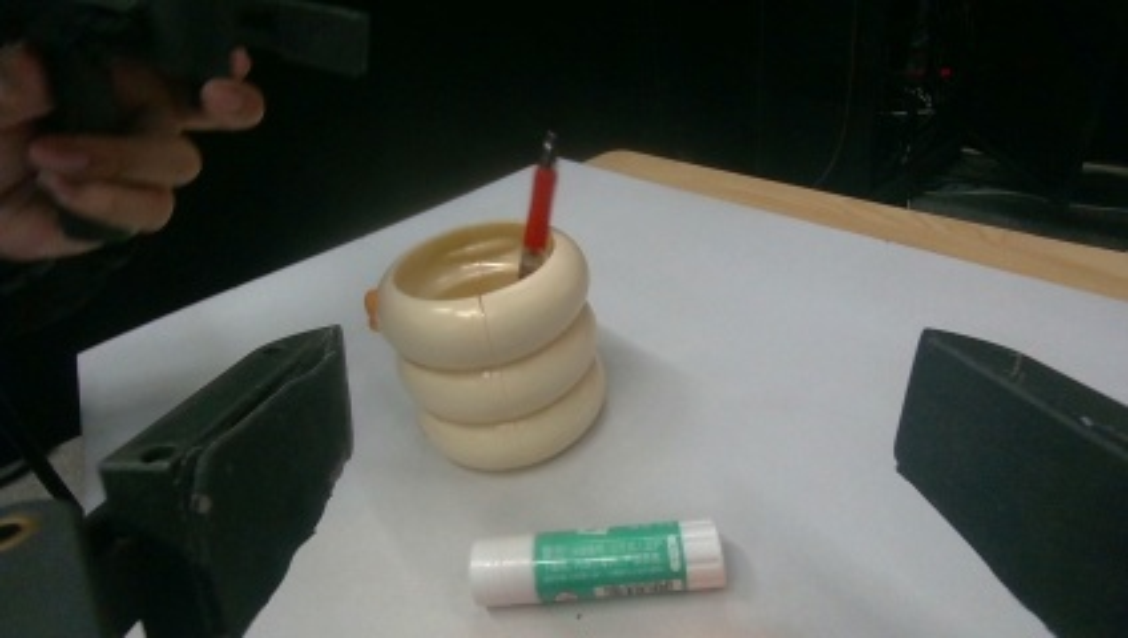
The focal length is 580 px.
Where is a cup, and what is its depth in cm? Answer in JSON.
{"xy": [488, 330], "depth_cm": 23.9}
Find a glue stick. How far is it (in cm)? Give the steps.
Location: (655, 556)
Opposite edges: (469, 573), (721, 552)
Apparent span = √((721 − 469)² + (573 − 552)²) = 253 px
Physical span ≈ 9.5 cm
Depth = focal length × physical span ÷ apparent span = 580 × 9.5 ÷ 253 = 21.8 cm
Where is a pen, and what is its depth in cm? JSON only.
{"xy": [538, 221], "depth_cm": 27.4}
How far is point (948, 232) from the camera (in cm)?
44.6
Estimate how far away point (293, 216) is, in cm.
94.6
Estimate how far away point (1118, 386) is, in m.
0.270
